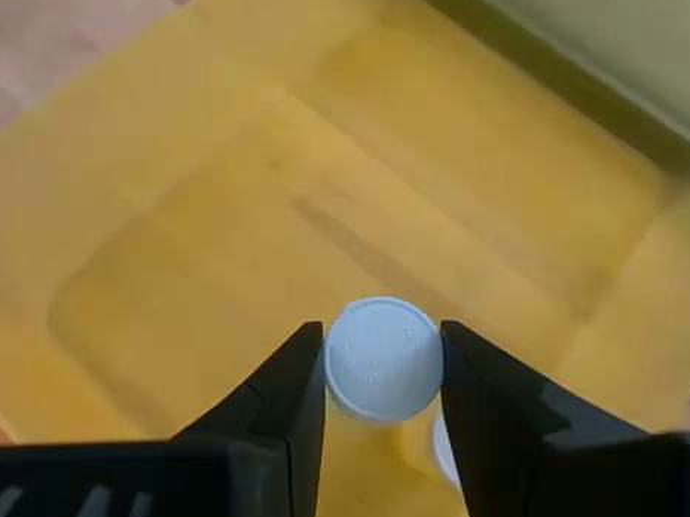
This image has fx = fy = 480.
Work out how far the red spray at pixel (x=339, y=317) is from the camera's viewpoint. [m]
not visible
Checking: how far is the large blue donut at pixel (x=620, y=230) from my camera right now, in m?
not found
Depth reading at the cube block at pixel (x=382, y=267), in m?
cube block not visible
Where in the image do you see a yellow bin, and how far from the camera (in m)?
(x=33, y=186), 0.192 m
